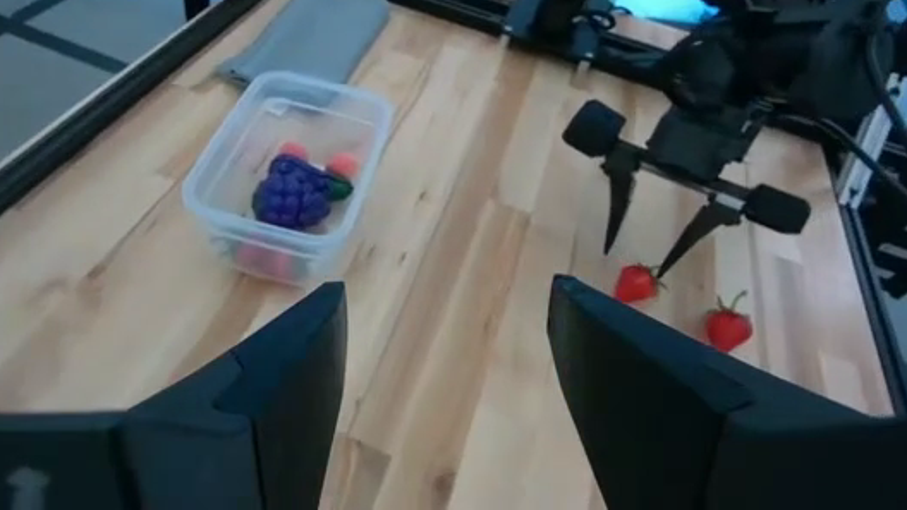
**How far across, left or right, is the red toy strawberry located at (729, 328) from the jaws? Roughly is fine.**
Right: 261 millimetres

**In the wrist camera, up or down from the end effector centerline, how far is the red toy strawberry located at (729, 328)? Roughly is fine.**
Down: 191 millimetres

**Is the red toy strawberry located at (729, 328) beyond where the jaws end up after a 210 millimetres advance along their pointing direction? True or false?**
True

